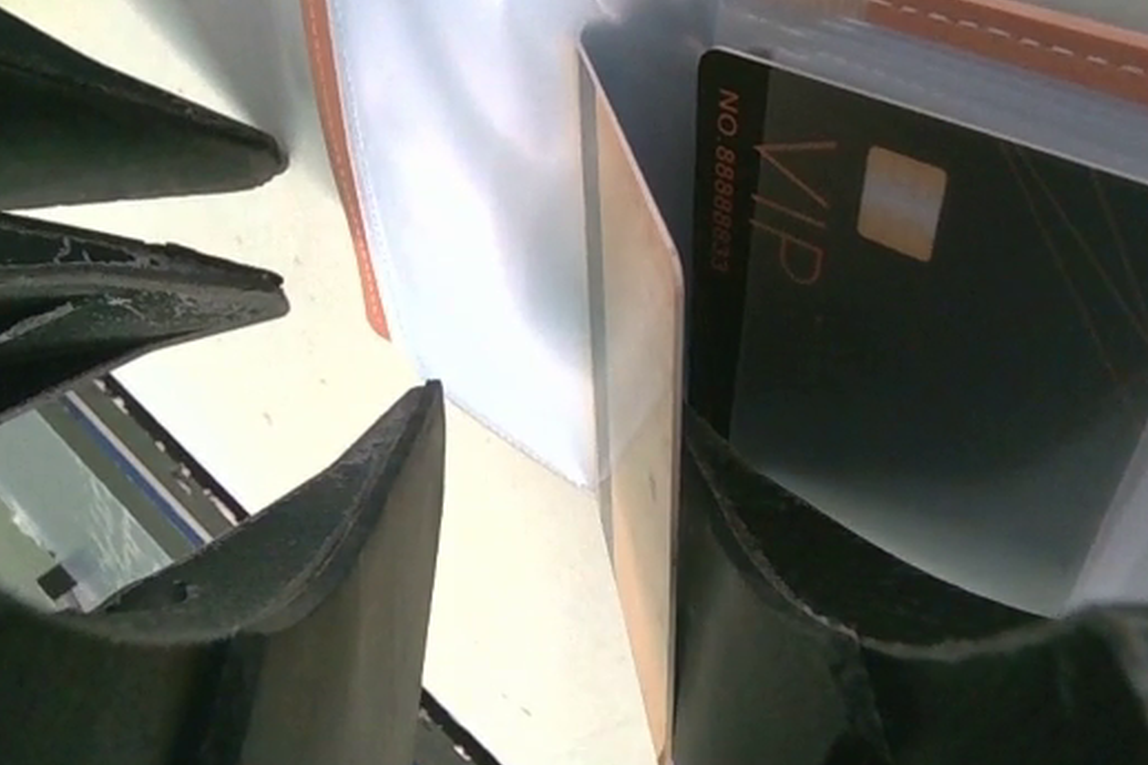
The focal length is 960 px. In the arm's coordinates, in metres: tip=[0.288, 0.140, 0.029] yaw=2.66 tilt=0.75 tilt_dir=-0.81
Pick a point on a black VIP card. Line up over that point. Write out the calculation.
Black VIP card: pixel (951, 284)
Going straight down, the gripper lands at: (590, 366)
Offset right in the image: about 0.051 m
Offset up in the image: about 0.045 m
Image right, in the arm's axes = (cos(yaw), sin(yaw)) = (cos(2.66), sin(2.66)) = (-0.886, 0.463)
Image up, in the arm's axes = (-sin(yaw), cos(yaw)) = (-0.463, -0.886)
Move = offset right * image right + offset up * image up = 0.051 * (-0.886, 0.463) + 0.045 * (-0.463, -0.886) = (-0.066, -0.016) m
Goal = tip + move = (0.288, 0.140) + (-0.066, -0.016) = (0.222, 0.124) m
Distance to move = sqrt((-0.066)^2 + (-0.016)^2) = 0.068 m
Lined up already (within 0.02 m)? 0.068 >= 0.02, so no
